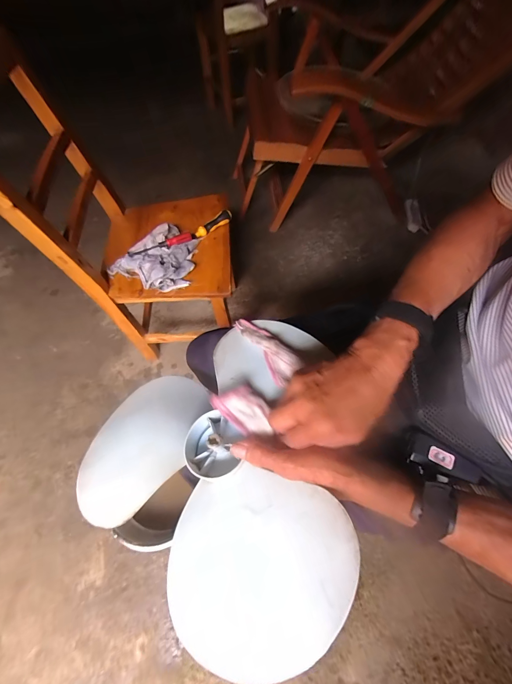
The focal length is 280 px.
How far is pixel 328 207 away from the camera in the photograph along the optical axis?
1371 millimetres

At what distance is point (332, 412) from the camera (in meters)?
0.264

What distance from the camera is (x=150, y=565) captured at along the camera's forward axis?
29.35 inches

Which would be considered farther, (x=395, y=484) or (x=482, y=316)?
(x=482, y=316)

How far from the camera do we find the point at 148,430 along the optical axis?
1.228ft

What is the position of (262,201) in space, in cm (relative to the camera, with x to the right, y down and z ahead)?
(2.8, -61.6, 124.0)

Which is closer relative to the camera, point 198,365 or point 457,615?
point 198,365

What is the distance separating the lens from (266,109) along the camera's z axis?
1211mm

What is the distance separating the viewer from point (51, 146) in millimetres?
548

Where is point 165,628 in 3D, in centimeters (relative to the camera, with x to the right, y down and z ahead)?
(-22.2, 70.3, 69.7)

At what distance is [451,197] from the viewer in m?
1.478

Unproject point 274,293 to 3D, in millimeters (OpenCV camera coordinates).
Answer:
(72, -190, 1122)

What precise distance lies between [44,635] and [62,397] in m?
0.605

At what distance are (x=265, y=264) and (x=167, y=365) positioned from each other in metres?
0.565

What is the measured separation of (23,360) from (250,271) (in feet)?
2.915

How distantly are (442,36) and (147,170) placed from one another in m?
1.445

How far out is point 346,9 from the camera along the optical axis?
104.4cm

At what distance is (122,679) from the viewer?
65.4cm

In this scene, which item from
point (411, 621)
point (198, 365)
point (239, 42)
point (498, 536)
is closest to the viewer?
point (498, 536)

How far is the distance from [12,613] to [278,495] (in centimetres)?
91.3

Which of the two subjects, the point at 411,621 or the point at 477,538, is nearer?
the point at 477,538

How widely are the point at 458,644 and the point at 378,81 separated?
1827 millimetres

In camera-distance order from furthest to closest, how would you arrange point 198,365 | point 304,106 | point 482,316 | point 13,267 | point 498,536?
point 13,267 > point 304,106 > point 198,365 > point 482,316 > point 498,536
